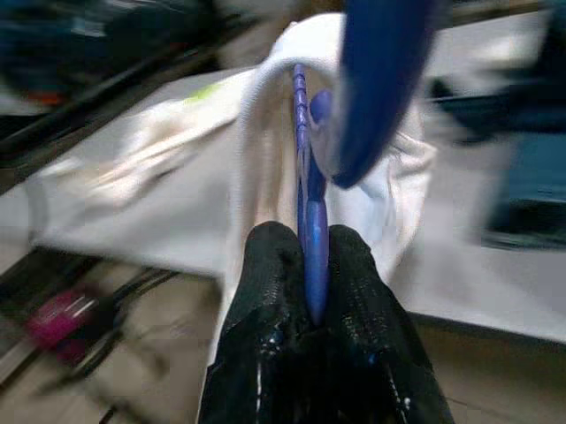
I want to know how far pixel <357, 87> is from pixel <323, 306>. (Unit: cm)
3.9 cm
what is distance between pixel <307, 291> and the shirt near <264, 132>
(Unit: cm)
7.6 cm
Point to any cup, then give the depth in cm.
No cup in view, so I can't say.
Hey, which is nearer the camera, pixel <175, 147> or pixel <489, 276>?
Pixel <489, 276>
